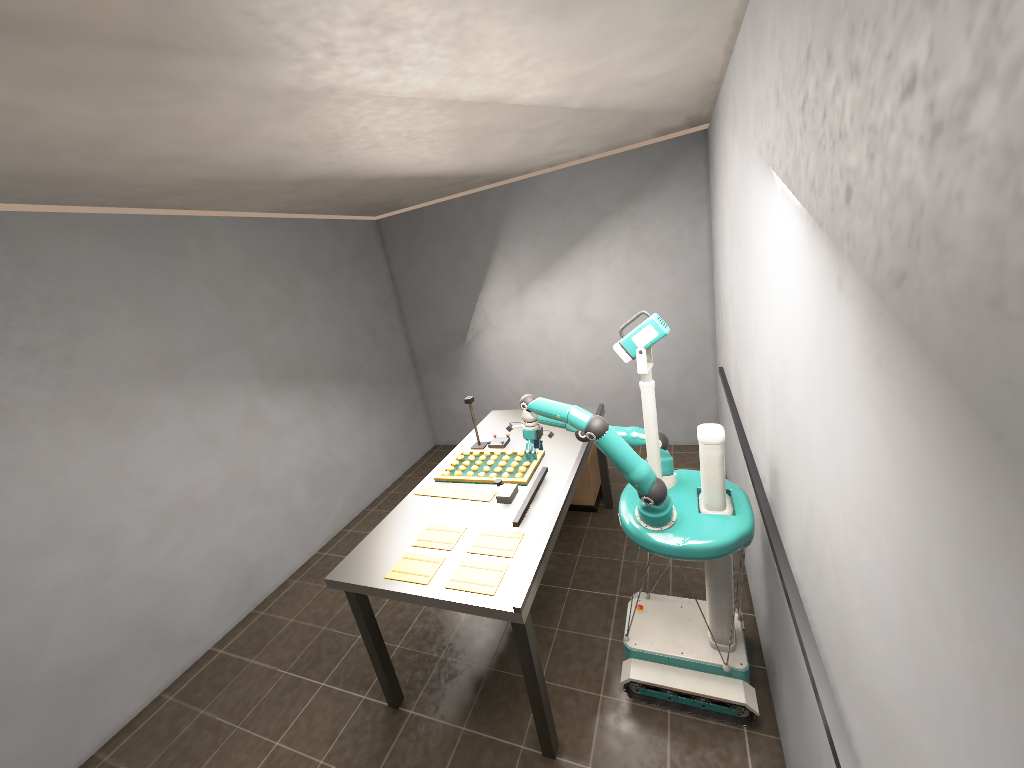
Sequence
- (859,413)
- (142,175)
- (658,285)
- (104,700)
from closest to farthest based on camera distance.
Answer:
(859,413), (142,175), (104,700), (658,285)

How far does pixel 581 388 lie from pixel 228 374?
302.4 centimetres

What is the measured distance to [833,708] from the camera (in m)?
0.906

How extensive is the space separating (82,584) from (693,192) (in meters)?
4.670

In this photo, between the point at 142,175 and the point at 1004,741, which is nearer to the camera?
the point at 1004,741

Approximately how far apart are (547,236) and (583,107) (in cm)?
155.5

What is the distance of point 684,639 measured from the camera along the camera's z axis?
1895mm

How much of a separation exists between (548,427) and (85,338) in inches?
107.20

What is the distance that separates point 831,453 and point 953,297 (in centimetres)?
50.9

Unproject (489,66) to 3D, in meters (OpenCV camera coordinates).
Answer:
(-0.087, -1.227, 1.569)

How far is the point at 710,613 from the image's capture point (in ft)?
5.863

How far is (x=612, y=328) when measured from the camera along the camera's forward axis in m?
3.867

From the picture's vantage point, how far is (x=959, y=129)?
0.413m

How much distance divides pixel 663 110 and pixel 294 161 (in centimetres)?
225.2

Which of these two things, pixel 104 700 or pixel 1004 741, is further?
pixel 104 700

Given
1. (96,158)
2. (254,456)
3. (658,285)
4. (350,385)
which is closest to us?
(96,158)

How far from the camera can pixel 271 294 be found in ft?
10.514

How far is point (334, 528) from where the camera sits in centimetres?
363.3

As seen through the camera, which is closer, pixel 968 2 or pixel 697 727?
pixel 968 2

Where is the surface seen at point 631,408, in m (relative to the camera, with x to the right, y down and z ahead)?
(1.198, 0.246, 4.069)

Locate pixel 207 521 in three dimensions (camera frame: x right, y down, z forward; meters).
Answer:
(-2.017, 0.911, 2.688)

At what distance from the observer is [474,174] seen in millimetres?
3362

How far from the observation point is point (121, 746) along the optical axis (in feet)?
7.012
